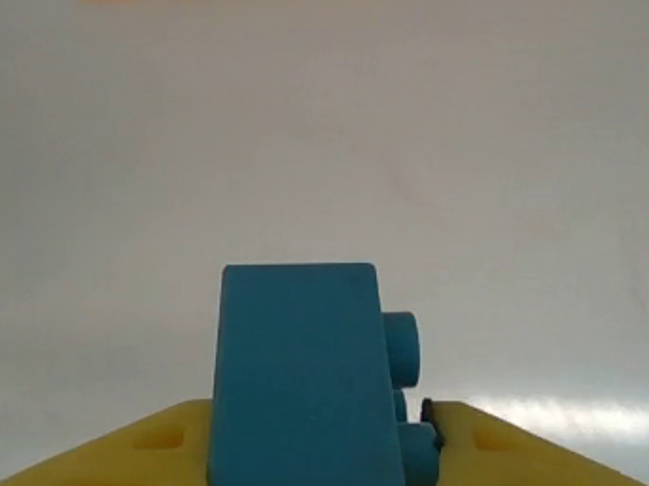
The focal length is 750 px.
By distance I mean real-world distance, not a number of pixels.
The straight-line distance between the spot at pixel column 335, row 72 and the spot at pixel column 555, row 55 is 73 millimeters.
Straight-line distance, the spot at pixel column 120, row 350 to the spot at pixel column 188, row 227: 67 millimeters.
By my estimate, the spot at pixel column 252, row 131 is 271 millimeters from the camera.
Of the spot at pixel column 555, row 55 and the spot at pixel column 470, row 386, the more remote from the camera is the spot at pixel column 470, row 386.
